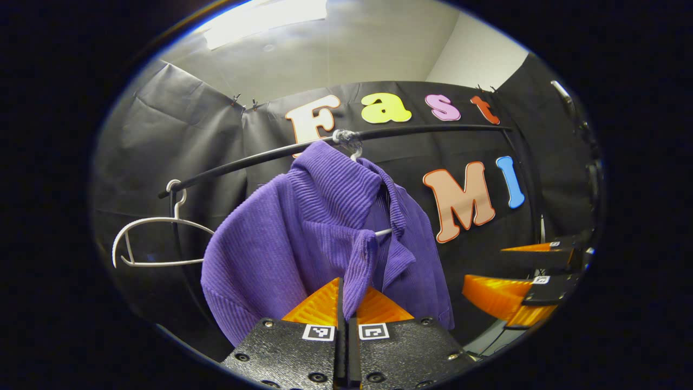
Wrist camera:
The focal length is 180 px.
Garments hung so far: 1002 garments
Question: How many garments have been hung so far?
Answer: 1002 garments

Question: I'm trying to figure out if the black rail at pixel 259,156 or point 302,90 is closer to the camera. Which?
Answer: The black rail at pixel 259,156 and point 302,90 differ in depth, and the closer of them is the black rail at pixel 259,156.

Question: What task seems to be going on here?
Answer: handling clothes on a hanging rail

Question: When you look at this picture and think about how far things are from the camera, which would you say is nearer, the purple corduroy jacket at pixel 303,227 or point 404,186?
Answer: Out of the purple corduroy jacket at pixel 303,227 and point 404,186, closest to the camera is the purple corduroy jacket at pixel 303,227.

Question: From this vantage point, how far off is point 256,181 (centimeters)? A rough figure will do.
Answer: Seen from the camera, point 256,181 lies at a depth of 62 cm.

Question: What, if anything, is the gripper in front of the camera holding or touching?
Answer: the purple garment, it seems

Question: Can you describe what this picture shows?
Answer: A wide-angle view past a gripper with orange fingers shows a purple ribbed garment on a black rail beside an empty white hanger, with colourful letters on a black backdrop behind.

